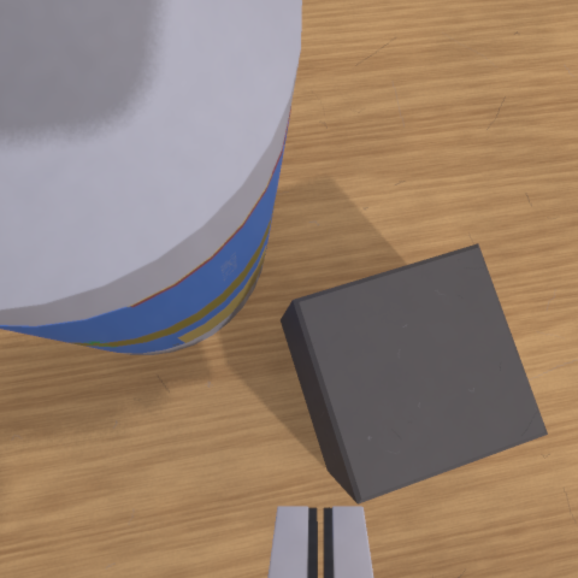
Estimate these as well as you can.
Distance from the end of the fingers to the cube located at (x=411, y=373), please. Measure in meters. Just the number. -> 0.035
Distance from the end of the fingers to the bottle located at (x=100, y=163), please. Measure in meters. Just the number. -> 0.081
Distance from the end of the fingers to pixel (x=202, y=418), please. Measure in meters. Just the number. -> 0.058
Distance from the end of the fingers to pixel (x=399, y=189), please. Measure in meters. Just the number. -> 0.102
